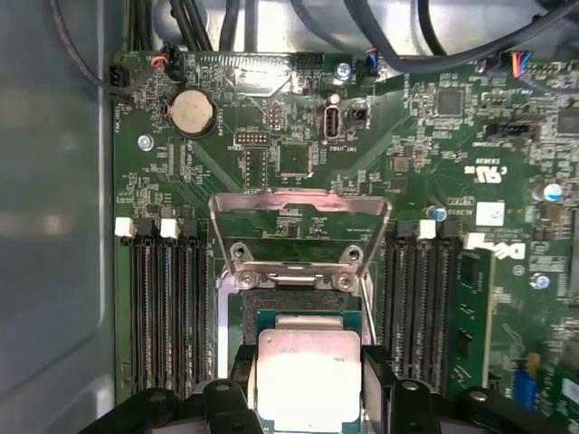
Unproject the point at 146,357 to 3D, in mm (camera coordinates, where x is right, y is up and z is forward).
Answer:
(-72, -68, 180)

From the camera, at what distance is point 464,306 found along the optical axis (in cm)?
16.2

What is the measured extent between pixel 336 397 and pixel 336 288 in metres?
0.048

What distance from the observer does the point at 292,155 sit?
174mm

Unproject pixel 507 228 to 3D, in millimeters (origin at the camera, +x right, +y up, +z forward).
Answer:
(108, -3, 175)

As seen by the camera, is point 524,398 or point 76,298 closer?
point 76,298

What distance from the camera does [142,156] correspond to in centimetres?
17.4

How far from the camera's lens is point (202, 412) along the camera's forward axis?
10.4cm

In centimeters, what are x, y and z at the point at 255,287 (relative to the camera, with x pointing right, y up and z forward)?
(-1.6, -3.1, 17.3)

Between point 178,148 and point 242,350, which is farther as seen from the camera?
point 178,148

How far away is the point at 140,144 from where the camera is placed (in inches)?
6.80

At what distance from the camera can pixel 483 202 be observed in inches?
6.84

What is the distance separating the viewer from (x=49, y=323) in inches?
5.29

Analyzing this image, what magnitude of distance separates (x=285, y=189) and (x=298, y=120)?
0.110 feet

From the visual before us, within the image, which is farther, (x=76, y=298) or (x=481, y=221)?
(x=481, y=221)

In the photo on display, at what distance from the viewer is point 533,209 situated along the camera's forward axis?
17.4 cm

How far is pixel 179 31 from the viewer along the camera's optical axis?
0.606 ft

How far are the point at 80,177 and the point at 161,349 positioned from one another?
0.091 metres

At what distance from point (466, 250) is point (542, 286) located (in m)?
0.051

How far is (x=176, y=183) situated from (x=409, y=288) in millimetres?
125

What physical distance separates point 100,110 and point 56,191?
0.050 metres
